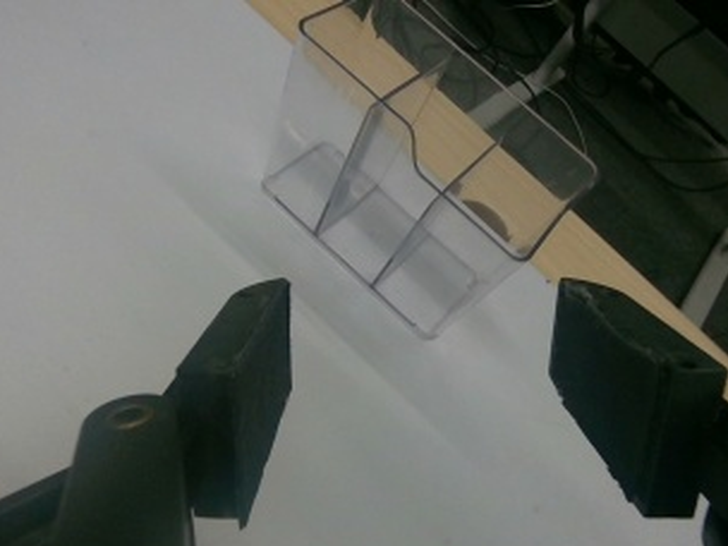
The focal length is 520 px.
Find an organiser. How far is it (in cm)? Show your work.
Position in the image: (429, 190)
Endpoints: (297, 44), (517, 265)
Span in the image = sqrt((517 - 297)^2 + (265 - 44)^2) = 312 px
Physical span ≈ 12.5 cm
Distance from the camera = focal length * physical span / span in the image = 520 * 12.5 / 312 = 20.8 cm
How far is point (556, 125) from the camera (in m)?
1.504
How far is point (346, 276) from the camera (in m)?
0.277
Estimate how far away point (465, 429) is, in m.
0.261
